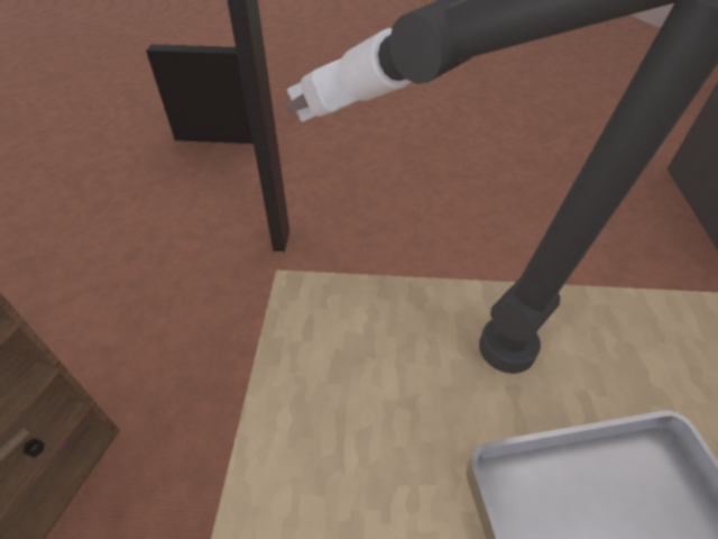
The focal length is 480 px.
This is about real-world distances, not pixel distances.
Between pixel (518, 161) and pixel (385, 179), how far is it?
0.71 m

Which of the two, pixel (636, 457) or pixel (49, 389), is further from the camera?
pixel (49, 389)

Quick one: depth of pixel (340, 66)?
0.58 m

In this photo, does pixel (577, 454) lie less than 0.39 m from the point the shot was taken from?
no

